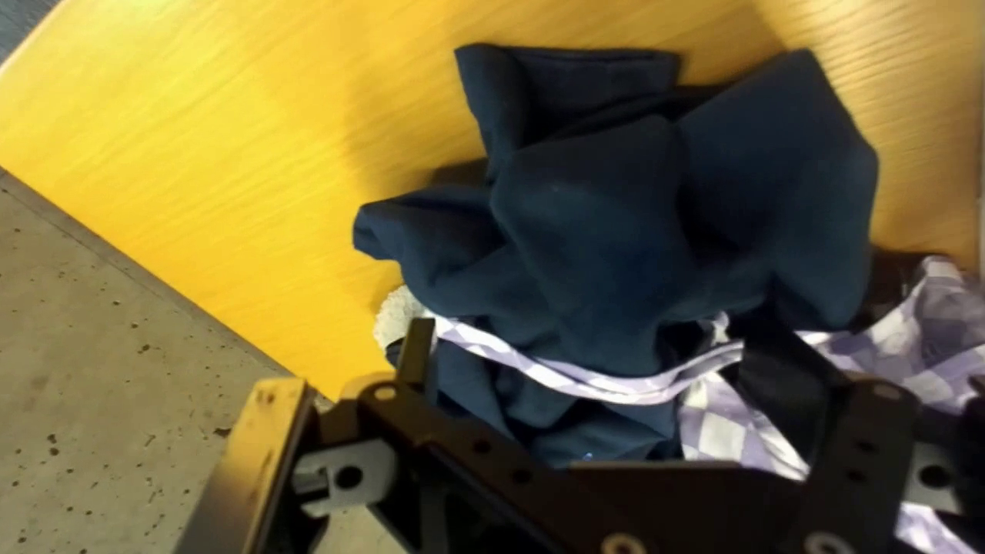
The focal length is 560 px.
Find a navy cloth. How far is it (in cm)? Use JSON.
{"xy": [665, 170], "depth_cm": 15.1}
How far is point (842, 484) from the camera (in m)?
0.08
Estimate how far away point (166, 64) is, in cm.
22.2
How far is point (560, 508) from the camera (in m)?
0.08
